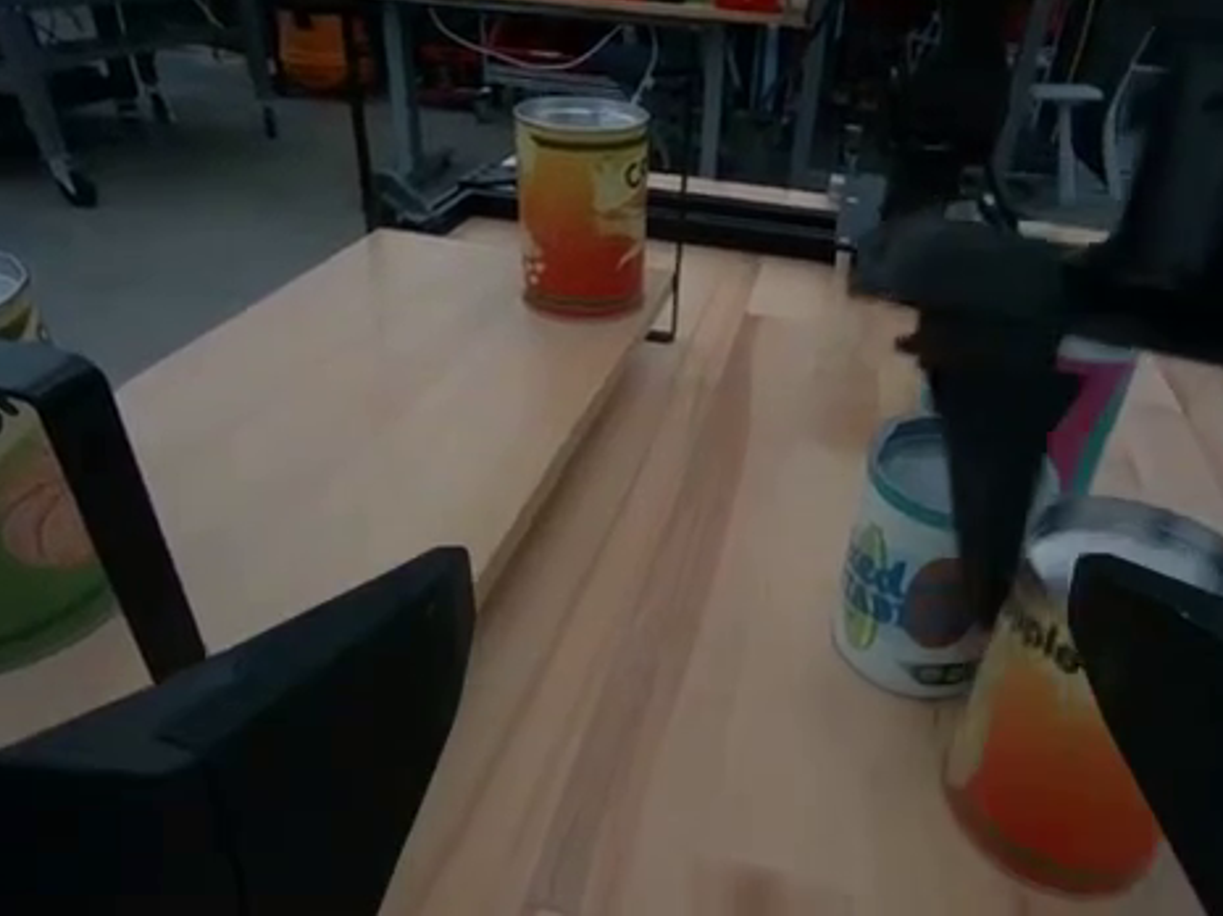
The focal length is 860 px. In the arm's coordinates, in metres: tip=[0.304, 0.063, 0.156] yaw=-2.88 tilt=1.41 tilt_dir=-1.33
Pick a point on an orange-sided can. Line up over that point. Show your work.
Orange-sided can: pixel (1055, 719)
Spot straight below the gripper: below the image
Offset right in the image ~ 0.084 m
Offset up in the image ~ 0.072 m
Image right, in the arm's axes = (cos(yaw), sin(yaw)) = (cos(-2.88), sin(-2.88)) = (-0.966, -0.259)
Image up, in the arm's axes = (-sin(yaw), cos(yaw)) = (0.259, -0.966)
Move = offset right * image right + offset up * image up = 0.084 * (-0.966, -0.259) + 0.072 * (0.259, -0.966) = (-0.062, -0.091) m
Goal = tip + move = (0.304, 0.063) + (-0.062, -0.091) = (0.242, -0.028) m
Length of the move = sqrt((-0.062)**2 + (-0.091)**2) = 0.110 m
Lined up before moving (within 0.02 m)? 0.110 >= 0.02, so no
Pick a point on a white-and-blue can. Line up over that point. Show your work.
White-and-blue can: pixel (903, 572)
Spot straight below the gripper: below the image
Offset right in the image ~ 0.059 m
Offset up in the image ~ 0.140 m
Image right, in the arm's axes = (cos(yaw), sin(yaw)) = (cos(-2.88), sin(-2.88)) = (-0.966, -0.259)
Image up, in the arm's axes = (-sin(yaw), cos(yaw)) = (0.259, -0.966)
Move = offset right * image right + offset up * image up = 0.059 * (-0.966, -0.259) + 0.140 * (0.259, -0.966) = (-0.021, -0.151) m
Goal = tip + move = (0.304, 0.063) + (-0.021, -0.151) = (0.283, -0.088) m
Length of the move = sqrt((-0.021)**2 + (-0.151)**2) = 0.152 m
Lined up before moving (within 0.02 m)? 0.152 >= 0.02, so no
